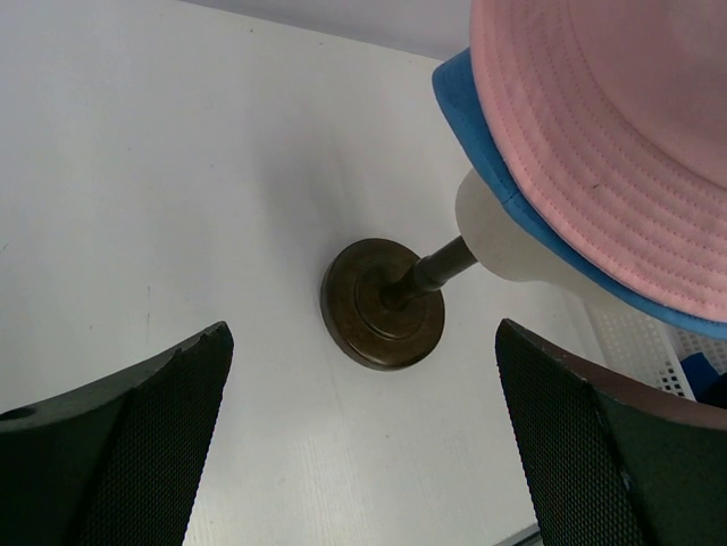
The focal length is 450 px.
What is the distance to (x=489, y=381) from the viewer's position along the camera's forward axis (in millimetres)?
554

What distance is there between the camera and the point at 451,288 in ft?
1.906

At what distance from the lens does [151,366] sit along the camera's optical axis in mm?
104

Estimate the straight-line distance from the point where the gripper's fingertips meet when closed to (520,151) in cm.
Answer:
12.5

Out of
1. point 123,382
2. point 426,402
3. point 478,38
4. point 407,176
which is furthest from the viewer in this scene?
point 407,176

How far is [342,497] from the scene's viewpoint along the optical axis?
42.1 cm

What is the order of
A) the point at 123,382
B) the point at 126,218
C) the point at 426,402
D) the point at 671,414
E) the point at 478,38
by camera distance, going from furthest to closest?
the point at 426,402 → the point at 126,218 → the point at 478,38 → the point at 123,382 → the point at 671,414

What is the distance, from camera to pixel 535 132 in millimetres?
210

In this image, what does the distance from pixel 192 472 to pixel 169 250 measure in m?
0.355

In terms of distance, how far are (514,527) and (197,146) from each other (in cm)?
55.1

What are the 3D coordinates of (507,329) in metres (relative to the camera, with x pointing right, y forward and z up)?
(0.044, 0.139, -0.016)

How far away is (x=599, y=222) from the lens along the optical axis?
20.2 cm

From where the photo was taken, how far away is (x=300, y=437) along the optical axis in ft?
1.389

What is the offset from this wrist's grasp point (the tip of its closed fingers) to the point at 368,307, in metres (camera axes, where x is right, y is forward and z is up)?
(0.003, 0.328, -0.016)

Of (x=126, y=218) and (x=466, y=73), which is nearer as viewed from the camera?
(x=466, y=73)

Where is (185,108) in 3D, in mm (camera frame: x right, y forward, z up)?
(-204, 495, 188)

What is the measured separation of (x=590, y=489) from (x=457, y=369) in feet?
1.510

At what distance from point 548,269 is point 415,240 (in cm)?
31.7

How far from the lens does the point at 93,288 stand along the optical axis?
38.7cm

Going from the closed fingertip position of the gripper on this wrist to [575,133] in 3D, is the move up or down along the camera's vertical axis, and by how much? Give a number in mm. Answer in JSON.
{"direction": "up", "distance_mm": 83}

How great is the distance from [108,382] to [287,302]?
1.243ft

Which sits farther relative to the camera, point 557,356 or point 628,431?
point 557,356

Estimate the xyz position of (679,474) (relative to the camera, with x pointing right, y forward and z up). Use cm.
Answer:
(4.4, 6.2, -2.8)

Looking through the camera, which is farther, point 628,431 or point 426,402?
point 426,402

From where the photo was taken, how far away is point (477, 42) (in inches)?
8.63

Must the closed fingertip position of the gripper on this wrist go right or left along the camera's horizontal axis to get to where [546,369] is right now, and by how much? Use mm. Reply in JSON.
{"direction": "right", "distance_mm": 45}

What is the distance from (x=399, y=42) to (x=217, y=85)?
33.7cm
